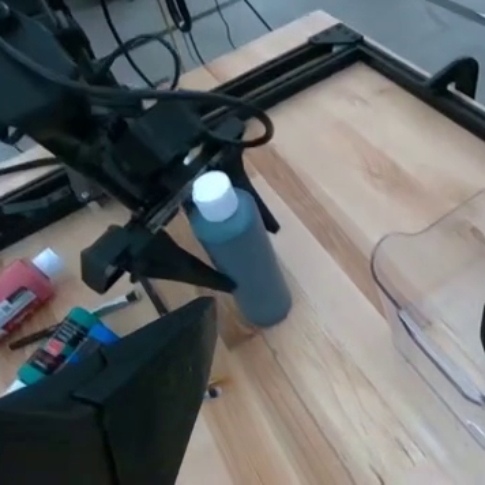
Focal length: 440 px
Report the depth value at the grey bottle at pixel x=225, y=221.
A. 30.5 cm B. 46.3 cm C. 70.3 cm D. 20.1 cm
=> A
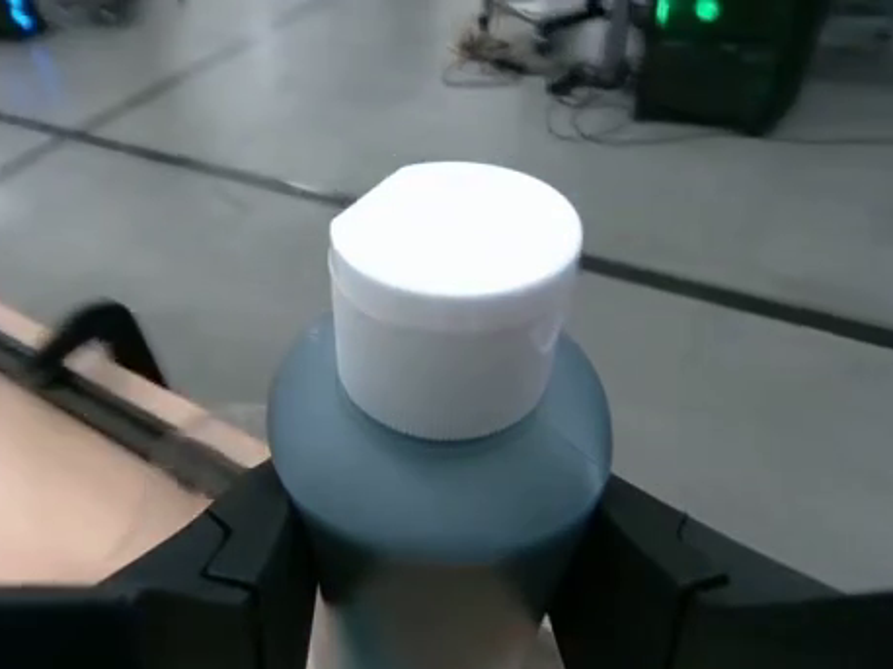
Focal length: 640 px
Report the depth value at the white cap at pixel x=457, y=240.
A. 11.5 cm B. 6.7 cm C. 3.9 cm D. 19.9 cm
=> B
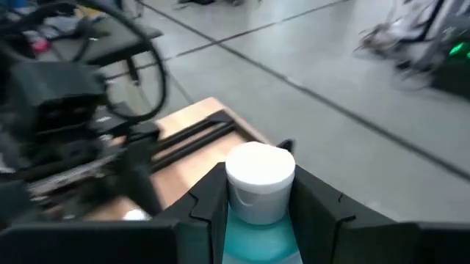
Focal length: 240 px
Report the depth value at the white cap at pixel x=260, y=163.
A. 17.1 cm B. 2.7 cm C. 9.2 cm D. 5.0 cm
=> C
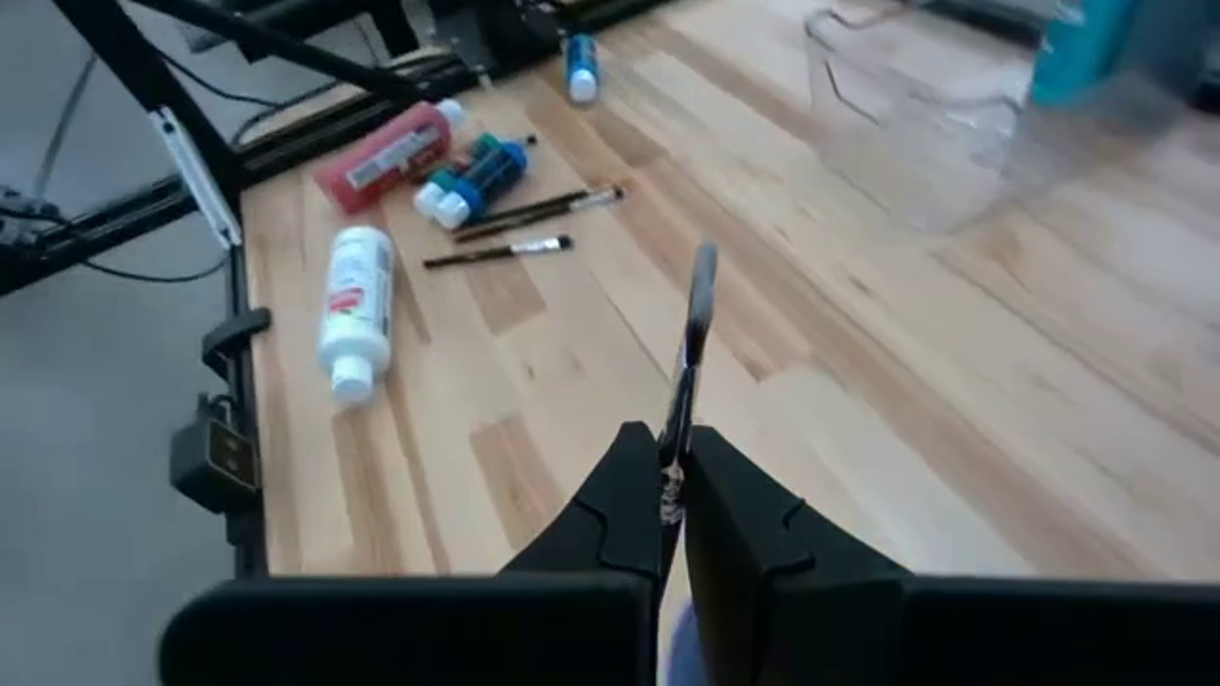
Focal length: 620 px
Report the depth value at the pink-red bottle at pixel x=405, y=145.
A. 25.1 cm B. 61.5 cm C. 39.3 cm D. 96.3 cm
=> B
